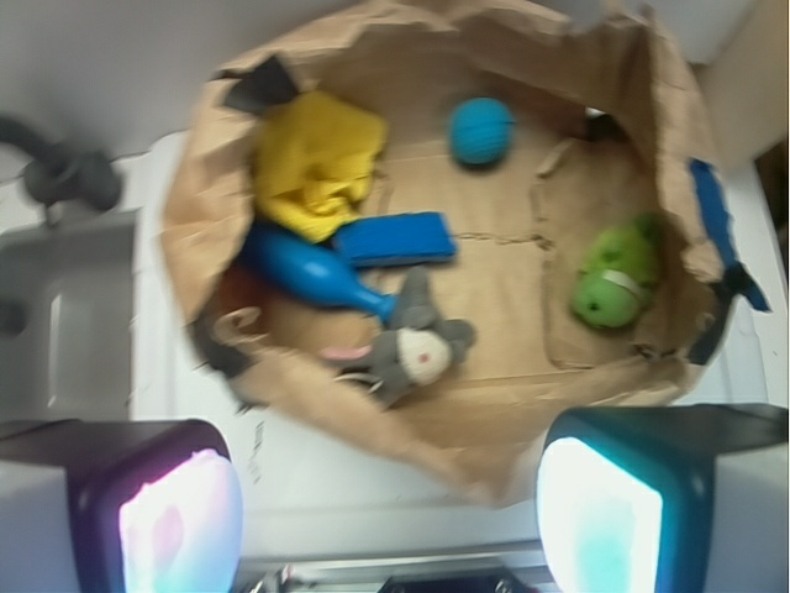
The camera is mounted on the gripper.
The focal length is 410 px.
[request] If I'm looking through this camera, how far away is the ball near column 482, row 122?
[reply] 24.1 cm
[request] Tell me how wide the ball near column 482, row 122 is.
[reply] 3.8 cm
